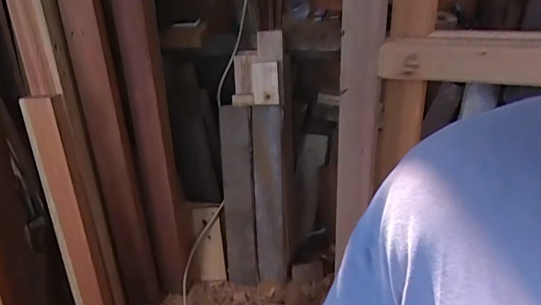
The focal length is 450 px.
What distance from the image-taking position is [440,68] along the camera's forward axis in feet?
3.448

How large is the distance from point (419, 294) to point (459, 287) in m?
0.029

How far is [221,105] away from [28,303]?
0.901 metres

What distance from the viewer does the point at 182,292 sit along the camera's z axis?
5.619 ft

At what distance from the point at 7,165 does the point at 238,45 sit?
96.5 centimetres

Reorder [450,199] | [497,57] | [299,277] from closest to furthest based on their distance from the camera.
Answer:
[450,199] → [497,57] → [299,277]

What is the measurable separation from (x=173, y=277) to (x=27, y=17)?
1.010 meters

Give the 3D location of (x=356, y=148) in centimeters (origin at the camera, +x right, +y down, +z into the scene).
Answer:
(24.0, -1.2, 124.6)

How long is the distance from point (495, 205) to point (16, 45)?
143.7cm

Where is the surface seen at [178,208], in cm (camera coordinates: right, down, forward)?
(-33.1, 20.0, 159.8)

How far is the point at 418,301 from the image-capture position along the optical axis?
25.2 centimetres

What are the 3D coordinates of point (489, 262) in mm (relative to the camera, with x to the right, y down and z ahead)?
(105, 52, 213)

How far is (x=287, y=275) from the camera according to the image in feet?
5.466

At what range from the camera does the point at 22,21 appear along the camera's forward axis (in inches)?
49.31

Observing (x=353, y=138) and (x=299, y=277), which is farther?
(x=299, y=277)

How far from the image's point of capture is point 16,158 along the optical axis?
165.6cm

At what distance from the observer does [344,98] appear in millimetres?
1133

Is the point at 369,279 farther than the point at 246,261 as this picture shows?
No

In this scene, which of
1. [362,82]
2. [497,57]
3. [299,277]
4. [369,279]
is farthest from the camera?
[299,277]

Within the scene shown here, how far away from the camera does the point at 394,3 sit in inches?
40.80

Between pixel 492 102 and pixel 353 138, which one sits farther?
pixel 492 102

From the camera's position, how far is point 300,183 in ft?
5.535
